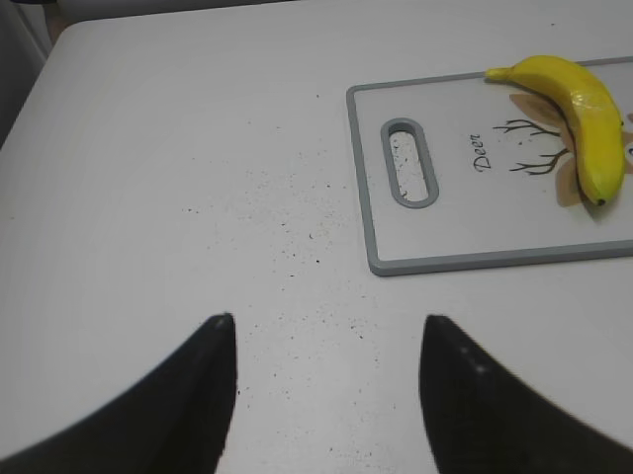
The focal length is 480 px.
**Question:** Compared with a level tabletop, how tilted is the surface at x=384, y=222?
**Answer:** 2 degrees.

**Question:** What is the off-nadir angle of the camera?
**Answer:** 35 degrees.

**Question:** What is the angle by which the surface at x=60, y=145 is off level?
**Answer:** 0 degrees.

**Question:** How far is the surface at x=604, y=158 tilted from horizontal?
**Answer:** 3 degrees.

